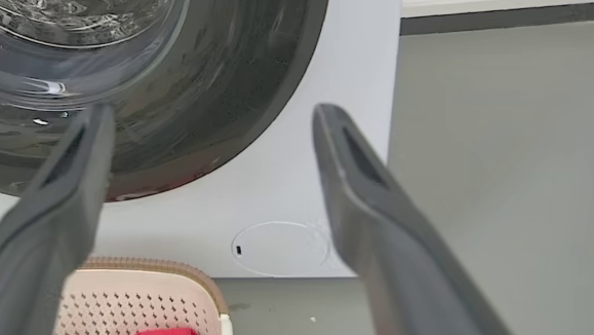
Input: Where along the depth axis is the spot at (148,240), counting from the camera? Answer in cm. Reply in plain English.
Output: The spot at (148,240) lies at roughly 61.4 centimetres from the camera.
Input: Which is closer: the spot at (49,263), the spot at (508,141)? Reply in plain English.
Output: From the camera's viewpoint, the closer of the spot at (49,263) and the spot at (508,141) is the spot at (49,263).
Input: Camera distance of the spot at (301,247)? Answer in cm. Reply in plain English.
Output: Along the camera's viewing axis, the spot at (301,247) is 63.0 centimetres out.
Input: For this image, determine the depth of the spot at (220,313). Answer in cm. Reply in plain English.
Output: The distance from the camera to the spot at (220,313) is 50.5 centimetres.
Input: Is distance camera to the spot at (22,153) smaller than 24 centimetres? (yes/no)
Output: No.
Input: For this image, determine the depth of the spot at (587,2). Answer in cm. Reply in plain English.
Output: The spot at (587,2) sits 107.2 centimetres from the camera.
